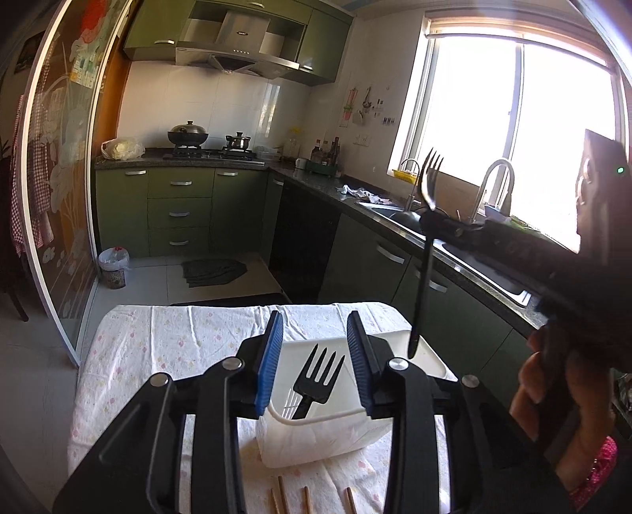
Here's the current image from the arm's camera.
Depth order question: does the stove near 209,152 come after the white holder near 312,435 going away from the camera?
yes

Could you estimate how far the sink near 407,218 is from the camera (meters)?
~0.985 meters

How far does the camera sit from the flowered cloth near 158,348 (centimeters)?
~27.9 centimeters

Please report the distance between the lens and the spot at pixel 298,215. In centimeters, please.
~133.9 centimeters

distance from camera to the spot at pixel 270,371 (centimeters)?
~8.5 centimeters

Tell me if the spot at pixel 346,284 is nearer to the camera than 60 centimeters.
no

